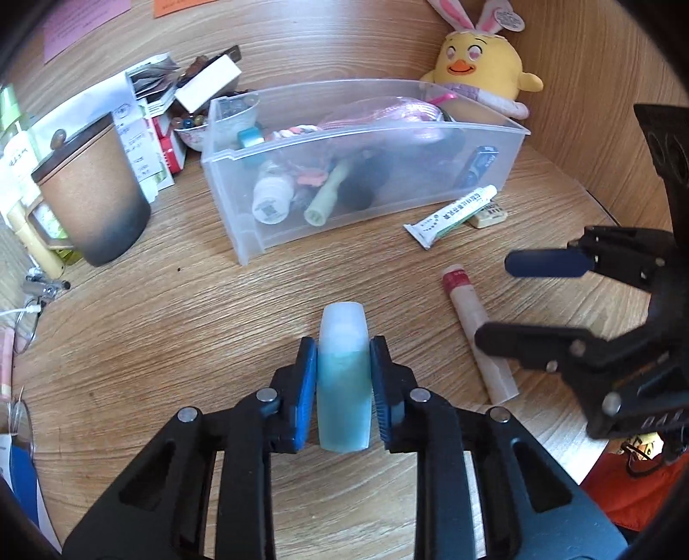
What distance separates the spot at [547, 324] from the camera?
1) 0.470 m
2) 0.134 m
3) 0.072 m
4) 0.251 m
2
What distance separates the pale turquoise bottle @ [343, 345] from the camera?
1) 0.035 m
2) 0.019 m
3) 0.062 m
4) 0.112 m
4
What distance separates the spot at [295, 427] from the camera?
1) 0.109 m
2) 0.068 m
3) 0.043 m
2
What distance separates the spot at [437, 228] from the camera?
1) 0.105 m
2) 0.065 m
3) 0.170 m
3
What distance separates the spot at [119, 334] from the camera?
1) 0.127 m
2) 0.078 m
1
